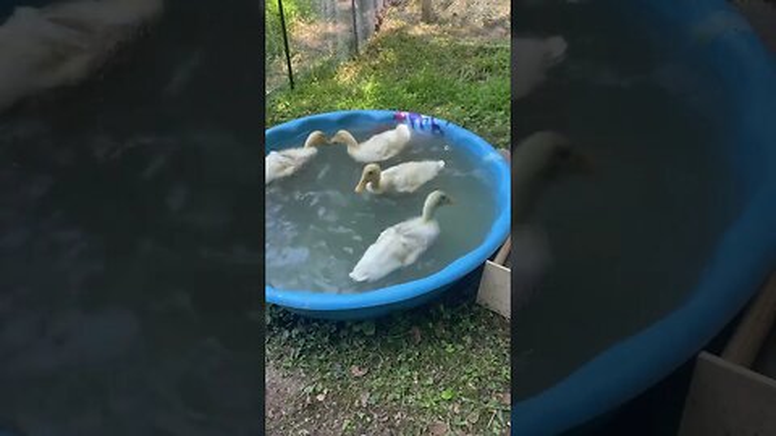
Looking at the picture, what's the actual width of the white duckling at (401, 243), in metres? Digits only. 0.142
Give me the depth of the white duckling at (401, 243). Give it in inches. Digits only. 164.1
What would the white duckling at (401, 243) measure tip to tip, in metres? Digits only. 0.420
